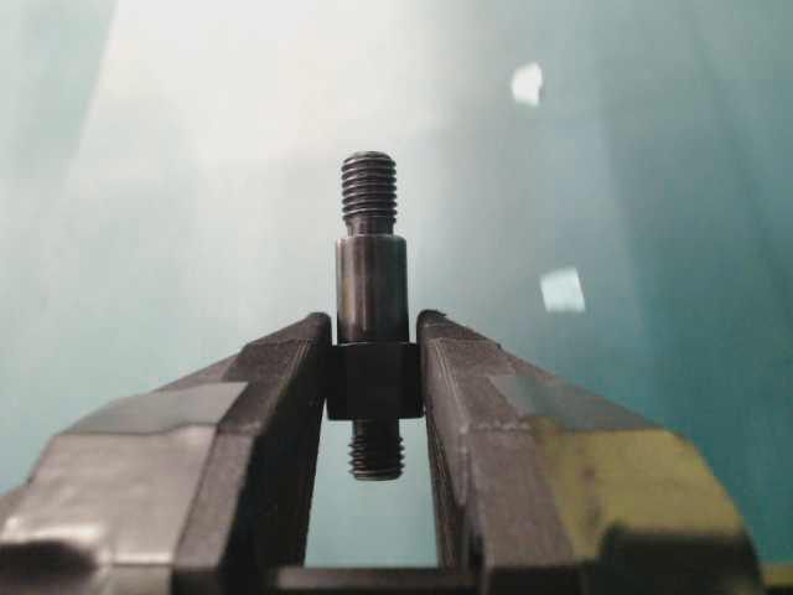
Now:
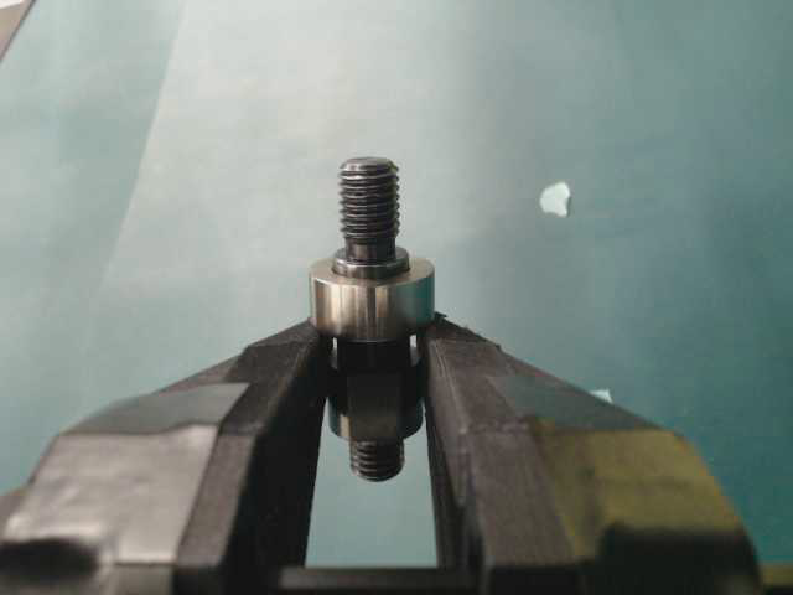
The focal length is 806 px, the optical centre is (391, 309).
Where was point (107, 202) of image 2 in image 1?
[67, 107]
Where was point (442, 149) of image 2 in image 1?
[412, 40]
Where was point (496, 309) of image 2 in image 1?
[468, 198]
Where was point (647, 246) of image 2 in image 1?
[621, 129]
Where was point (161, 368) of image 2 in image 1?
[129, 270]
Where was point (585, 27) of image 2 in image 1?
out of view
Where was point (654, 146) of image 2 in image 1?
[630, 29]
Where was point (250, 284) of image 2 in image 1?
[217, 183]
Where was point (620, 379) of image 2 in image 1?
[593, 262]
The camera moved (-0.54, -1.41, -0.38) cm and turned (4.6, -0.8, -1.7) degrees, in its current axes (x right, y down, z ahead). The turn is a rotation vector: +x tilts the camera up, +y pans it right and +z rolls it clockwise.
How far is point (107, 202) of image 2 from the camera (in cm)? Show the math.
Same point in image 1: (67, 107)
Lens distortion: small
Corrected for the turn = (67, 107) rotated by (-4.6, 0.8, 1.7) degrees = (90, 166)
Disparity in y = 166 - 202 = -36 px
Pixels from centre = 166 - 309 = -143 px
Depth = (focal length · move down - pixels from centre · move ahead) / disparity = (806 · (-1.41) - (-143) · (-0.38)) / (-36) = (-1136.46 - 54.34) / (-36) = -1190.8 / (-36) = 33.1 cm
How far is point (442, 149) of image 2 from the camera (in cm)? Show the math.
Same point in image 1: (412, 40)
Lens distortion: small
Corrected for the turn = (412, 40) rotated by (-4.6, 0.8, 1.7) degrees = (430, 111)
Disparity in y = 111 - 149 = -38 px
Pixels from centre = 111 - 309 = -198 px
Depth = (focal length · move down - pixels from centre · move ahead) / disparity = (806 · (-1.41) - (-198) · (-0.38)) / (-38) = (-1136.46 - 75.24) / (-38) = -1211.7 / (-38) = 31.9 cm
